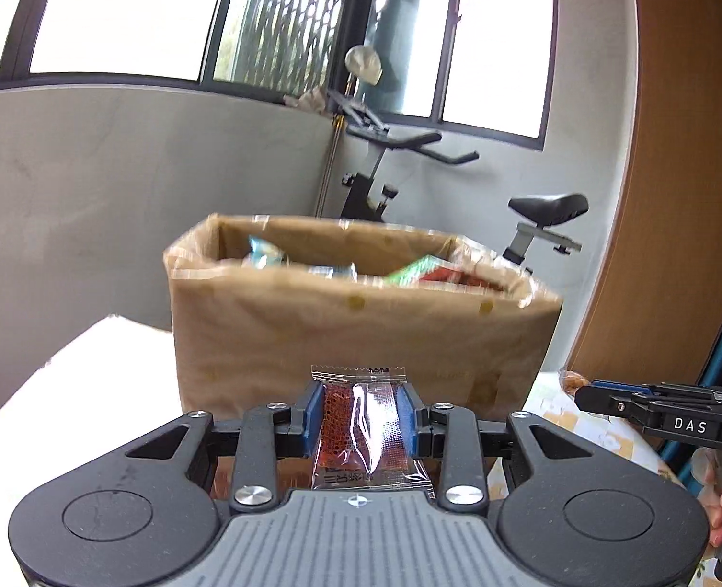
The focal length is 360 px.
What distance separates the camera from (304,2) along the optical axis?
1.425m

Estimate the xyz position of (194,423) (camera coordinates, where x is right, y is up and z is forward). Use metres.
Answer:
(-0.045, -0.035, 0.086)

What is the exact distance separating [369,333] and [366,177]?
1189 millimetres

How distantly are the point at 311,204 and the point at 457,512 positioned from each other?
1.728 metres

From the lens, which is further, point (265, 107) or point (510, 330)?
point (265, 107)

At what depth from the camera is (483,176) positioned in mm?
1335

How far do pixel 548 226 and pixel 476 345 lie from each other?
0.856 meters

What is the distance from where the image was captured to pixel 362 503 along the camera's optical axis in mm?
59

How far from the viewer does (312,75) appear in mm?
1648

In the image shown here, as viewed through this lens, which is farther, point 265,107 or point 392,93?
point 392,93

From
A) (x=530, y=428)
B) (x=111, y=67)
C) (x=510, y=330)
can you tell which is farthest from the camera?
(x=111, y=67)

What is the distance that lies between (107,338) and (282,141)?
1.164 meters

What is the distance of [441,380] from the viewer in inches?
9.90

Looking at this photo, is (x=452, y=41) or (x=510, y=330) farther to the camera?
(x=452, y=41)

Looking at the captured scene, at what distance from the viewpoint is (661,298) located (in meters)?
0.525

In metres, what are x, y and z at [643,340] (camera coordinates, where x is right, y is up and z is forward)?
(0.564, -0.086, 0.554)

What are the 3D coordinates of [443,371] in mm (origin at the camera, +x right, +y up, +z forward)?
(58, -55, 248)

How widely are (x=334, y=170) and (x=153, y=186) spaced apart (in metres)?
0.981

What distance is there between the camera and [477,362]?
0.252m

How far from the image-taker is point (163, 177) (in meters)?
1.004

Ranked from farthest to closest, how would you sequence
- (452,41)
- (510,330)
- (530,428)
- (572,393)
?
(452,41) > (572,393) > (510,330) > (530,428)

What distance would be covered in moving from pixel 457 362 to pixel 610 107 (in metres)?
1.300

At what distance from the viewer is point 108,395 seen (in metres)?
0.367
